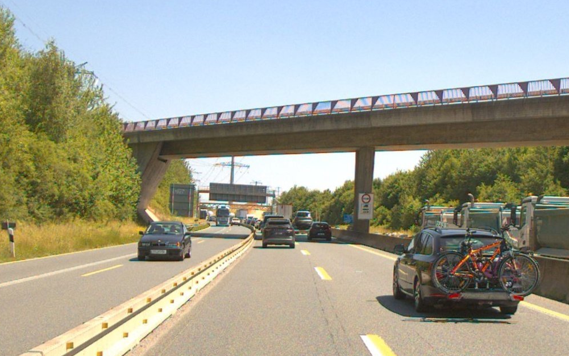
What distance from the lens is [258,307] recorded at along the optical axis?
52.6 feet

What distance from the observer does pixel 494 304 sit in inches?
542

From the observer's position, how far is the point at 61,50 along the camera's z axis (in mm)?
54713

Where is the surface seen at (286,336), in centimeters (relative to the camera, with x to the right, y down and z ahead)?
(3, 201, 1217)

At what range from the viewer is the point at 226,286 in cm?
2087

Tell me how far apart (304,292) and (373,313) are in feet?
14.7

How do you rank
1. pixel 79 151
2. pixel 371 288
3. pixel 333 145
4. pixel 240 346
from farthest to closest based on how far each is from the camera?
pixel 333 145 → pixel 79 151 → pixel 371 288 → pixel 240 346

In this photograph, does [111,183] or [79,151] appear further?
[111,183]

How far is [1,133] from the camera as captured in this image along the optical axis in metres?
43.6

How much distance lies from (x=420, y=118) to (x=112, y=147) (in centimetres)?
2966

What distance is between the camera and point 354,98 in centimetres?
6954

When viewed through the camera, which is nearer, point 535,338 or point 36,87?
point 535,338

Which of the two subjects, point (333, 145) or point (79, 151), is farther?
point (333, 145)

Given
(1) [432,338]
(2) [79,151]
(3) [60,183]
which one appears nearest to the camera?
(1) [432,338]

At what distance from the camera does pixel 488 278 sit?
45.6 ft

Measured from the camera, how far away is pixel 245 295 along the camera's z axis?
732 inches

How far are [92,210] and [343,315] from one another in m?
50.6

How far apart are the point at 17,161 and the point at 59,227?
236 inches

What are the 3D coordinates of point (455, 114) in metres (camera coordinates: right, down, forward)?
(11.34, -4.01, 60.88)

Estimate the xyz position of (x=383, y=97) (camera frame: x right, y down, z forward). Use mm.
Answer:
(7239, -5584, 67059)

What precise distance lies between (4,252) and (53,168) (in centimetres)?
1725

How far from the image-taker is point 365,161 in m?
74.0

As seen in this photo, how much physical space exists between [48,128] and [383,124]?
24400 mm
